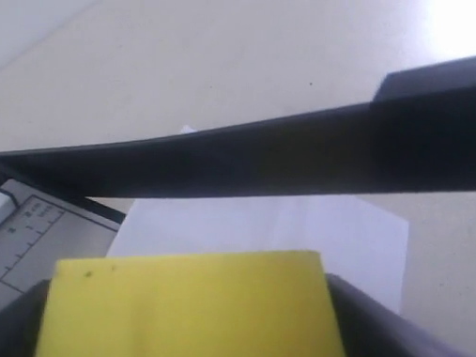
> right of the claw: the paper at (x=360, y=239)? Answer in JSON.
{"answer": true}
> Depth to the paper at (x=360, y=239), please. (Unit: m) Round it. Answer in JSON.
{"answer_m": 0.24}
